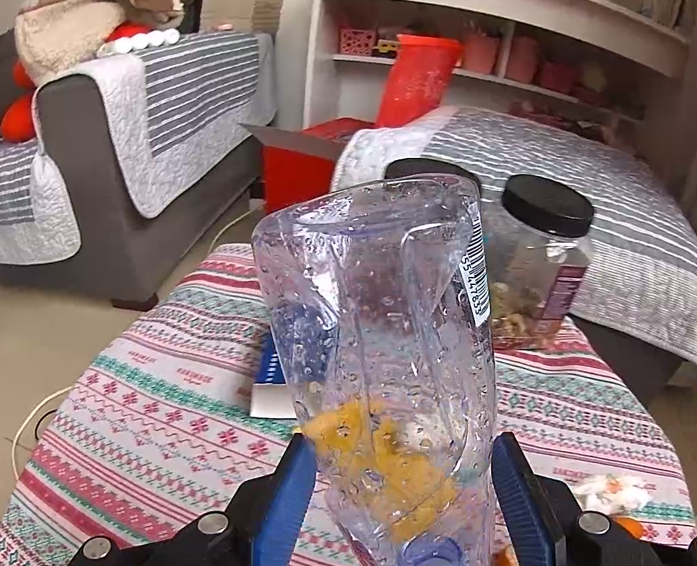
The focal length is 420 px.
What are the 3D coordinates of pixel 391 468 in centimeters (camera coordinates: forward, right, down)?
(10.5, 1.1, 5.1)

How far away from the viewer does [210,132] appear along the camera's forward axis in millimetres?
892

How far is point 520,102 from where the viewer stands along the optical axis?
3.877 feet

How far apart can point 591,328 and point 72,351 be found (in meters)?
0.944

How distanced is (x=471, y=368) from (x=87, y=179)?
0.769 metres

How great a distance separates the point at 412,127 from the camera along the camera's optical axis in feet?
1.950

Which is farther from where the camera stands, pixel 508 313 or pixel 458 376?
pixel 508 313

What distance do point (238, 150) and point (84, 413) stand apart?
0.905 metres

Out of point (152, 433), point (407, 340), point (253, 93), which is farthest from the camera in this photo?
point (253, 93)

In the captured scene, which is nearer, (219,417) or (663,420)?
(219,417)

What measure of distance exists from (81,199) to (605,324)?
889mm

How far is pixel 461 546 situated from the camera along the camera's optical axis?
0.109 m

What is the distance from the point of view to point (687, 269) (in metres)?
0.399

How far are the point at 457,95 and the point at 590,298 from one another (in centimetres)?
97.7

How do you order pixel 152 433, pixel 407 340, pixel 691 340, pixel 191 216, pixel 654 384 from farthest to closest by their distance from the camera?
pixel 191 216
pixel 654 384
pixel 691 340
pixel 152 433
pixel 407 340

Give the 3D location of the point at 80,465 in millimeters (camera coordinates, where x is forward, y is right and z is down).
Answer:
(276, -237, 142)

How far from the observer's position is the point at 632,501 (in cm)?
23.9

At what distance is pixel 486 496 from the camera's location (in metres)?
0.110

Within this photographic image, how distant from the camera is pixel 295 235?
0.099m

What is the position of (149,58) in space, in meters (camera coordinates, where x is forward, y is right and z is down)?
(0.617, -0.375, -0.421)

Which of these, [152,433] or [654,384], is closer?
[152,433]

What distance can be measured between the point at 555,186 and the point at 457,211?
33.5 cm

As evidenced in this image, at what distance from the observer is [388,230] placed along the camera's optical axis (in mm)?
97
